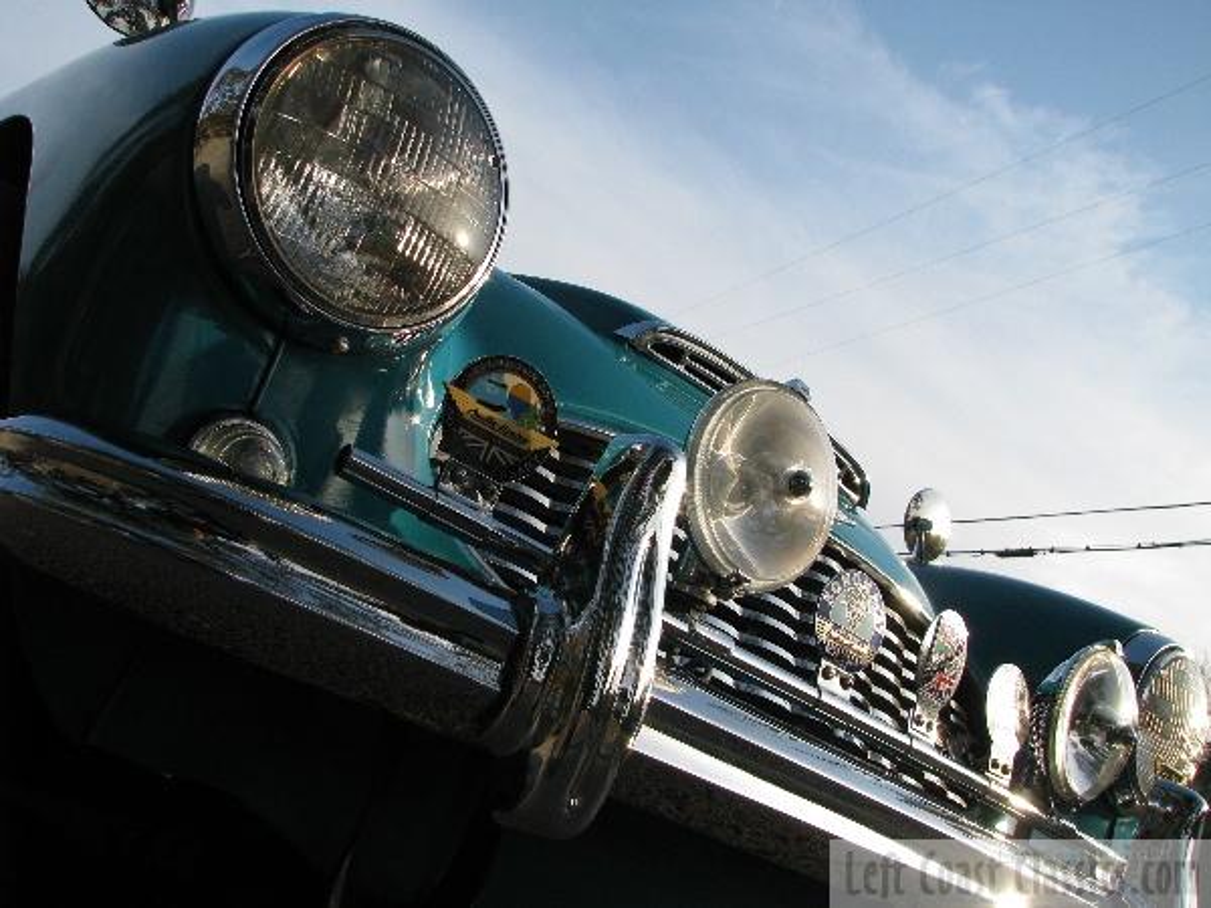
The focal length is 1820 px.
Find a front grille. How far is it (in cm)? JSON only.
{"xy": [751, 630], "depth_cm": 154.3}
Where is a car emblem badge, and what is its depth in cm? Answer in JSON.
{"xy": [495, 424], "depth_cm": 128.8}
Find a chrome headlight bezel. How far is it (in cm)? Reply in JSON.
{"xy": [243, 208], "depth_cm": 111.6}
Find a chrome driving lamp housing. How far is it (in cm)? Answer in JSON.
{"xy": [759, 485], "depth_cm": 133.7}
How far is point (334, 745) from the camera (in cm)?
114.5
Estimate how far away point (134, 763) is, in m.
1.104
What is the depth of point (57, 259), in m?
1.161
